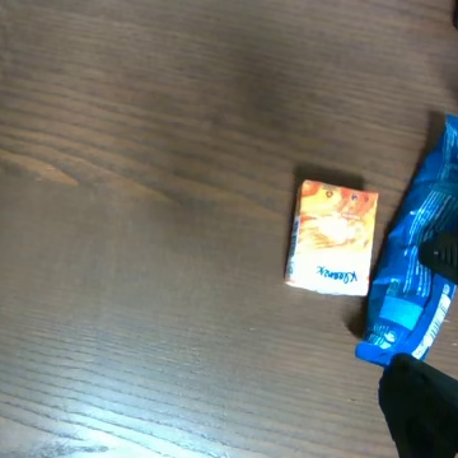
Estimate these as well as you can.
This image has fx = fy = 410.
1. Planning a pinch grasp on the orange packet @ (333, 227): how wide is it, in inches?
Approximately 2.1 inches.
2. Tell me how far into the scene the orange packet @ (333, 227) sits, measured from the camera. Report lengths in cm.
Approximately 28.6 centimeters.
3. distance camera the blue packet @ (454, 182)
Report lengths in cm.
Approximately 29.3 centimeters.
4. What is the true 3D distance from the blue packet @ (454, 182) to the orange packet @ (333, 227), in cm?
Approximately 9.6 centimeters.
